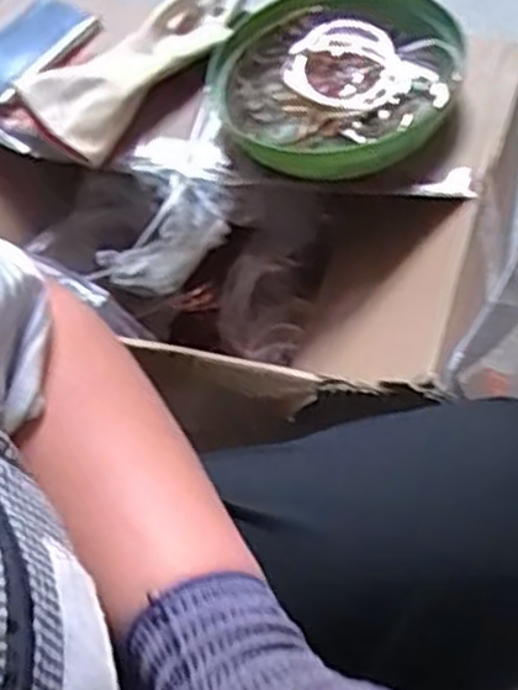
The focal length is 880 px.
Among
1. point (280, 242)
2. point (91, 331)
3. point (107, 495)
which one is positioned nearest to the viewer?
point (107, 495)

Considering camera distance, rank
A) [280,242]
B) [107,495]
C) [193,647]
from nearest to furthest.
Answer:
[193,647], [107,495], [280,242]

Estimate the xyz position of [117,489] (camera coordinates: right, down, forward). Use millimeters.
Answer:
(-56, 58, 349)

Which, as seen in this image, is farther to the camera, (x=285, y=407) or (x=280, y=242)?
(x=280, y=242)

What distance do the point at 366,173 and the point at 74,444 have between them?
50.4cm

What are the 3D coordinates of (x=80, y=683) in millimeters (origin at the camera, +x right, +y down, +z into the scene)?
(-55, 104, 261)

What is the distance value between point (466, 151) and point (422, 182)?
0.062 metres

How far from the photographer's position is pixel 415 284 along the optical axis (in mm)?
834

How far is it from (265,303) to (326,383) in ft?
0.992

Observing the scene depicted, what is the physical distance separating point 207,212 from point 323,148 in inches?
4.64

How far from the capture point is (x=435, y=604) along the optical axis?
0.515m

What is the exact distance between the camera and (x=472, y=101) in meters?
0.879

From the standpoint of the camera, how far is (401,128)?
0.800 m

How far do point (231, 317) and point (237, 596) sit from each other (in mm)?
653

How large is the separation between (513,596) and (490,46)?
57.1 cm

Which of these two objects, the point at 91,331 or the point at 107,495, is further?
the point at 91,331

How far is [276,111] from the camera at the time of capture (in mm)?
840

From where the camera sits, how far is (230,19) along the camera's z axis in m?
0.940

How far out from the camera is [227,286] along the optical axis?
93.7 centimetres

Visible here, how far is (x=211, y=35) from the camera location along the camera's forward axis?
91.0 centimetres

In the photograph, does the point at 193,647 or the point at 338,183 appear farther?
the point at 338,183

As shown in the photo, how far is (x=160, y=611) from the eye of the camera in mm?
308

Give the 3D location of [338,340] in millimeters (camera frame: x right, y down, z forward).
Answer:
(80, -3, 890)
